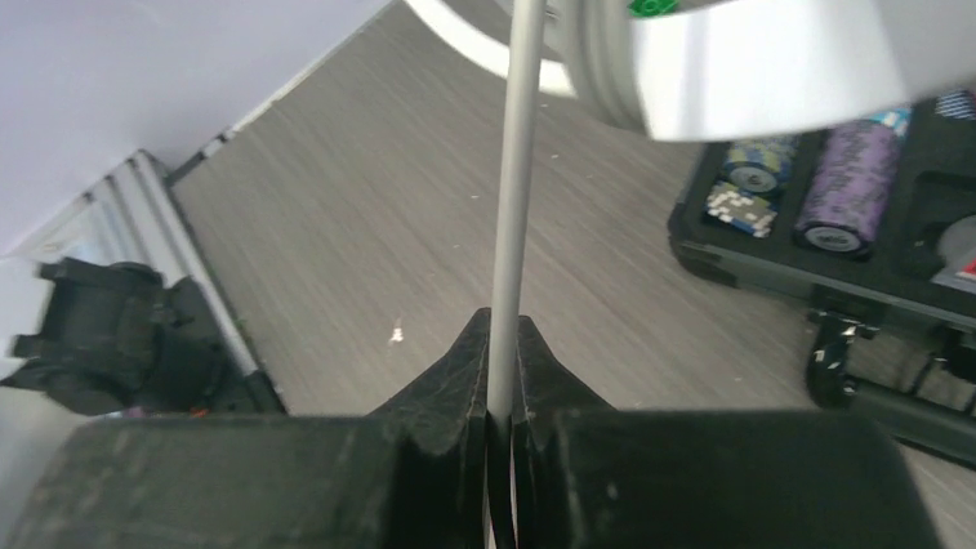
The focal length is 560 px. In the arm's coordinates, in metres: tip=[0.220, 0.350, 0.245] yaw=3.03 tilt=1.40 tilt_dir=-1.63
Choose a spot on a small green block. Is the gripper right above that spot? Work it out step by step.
Small green block: pixel (649, 1)
Going straight down, the gripper lands at: (608, 466)
Offset right in the image ≈ 0.070 m
Offset up in the image ≈ 0.360 m
Image right, in the arm's axes = (cos(yaw), sin(yaw)) = (cos(3.03), sin(3.03)) = (-0.994, 0.111)
Image up, in the arm's axes = (-sin(yaw), cos(yaw)) = (-0.111, -0.994)
Move = offset right × image right + offset up × image up = 0.070 × (-0.994, 0.111) + 0.360 × (-0.111, -0.994) = (-0.110, -0.350) m
New position = tip + move = (0.220, 0.350) + (-0.110, -0.350) = (0.110, 0.000) m
Length of the move = √((-0.110)² + (-0.350)²) = 0.367 m
Lined up (within 0.02 m)? 0.367 ≥ 0.02, so no
